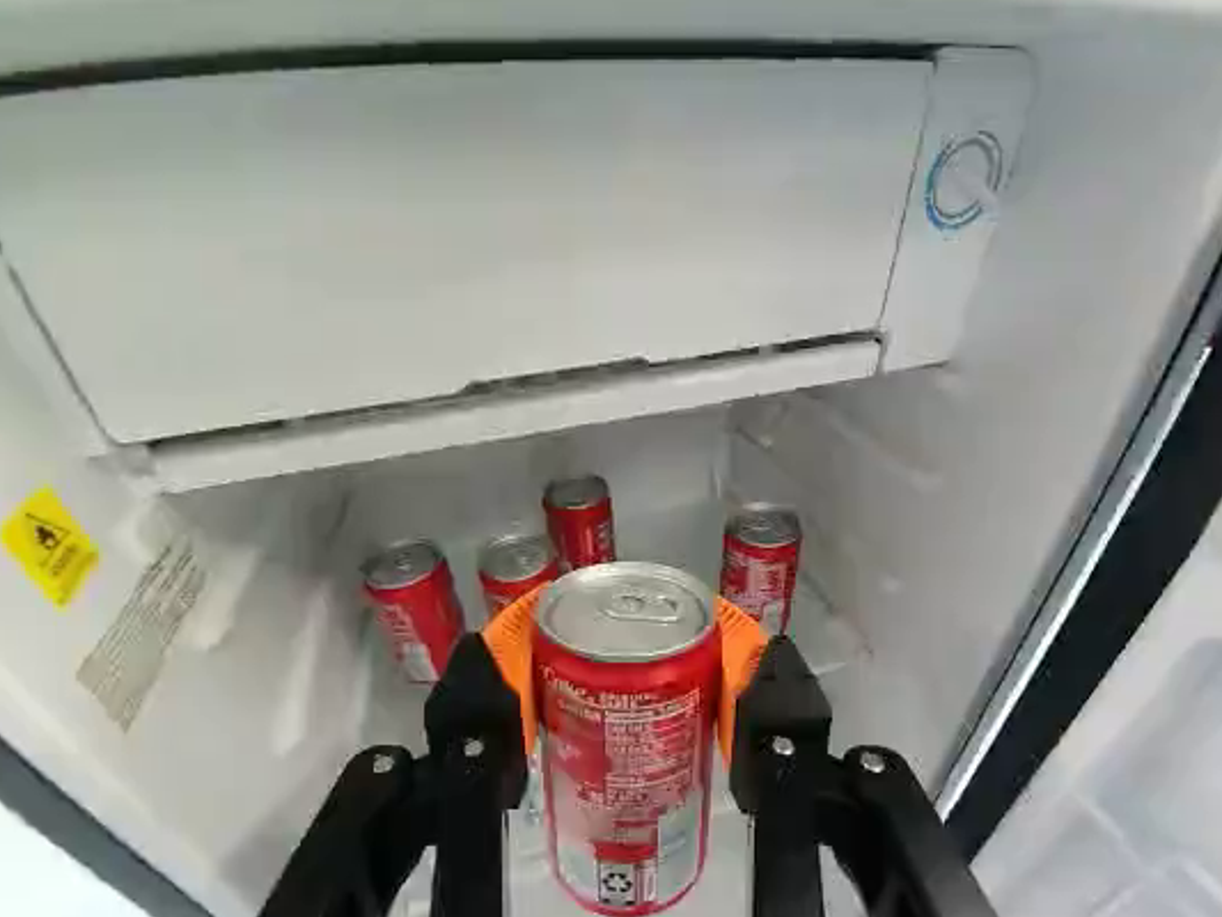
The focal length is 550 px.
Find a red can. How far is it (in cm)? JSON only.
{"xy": [624, 645], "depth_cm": 14.6}
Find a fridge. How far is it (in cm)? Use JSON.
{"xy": [294, 257], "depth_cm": 18.2}
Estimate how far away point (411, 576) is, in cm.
37.5
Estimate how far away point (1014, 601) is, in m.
0.302
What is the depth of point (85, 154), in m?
0.150
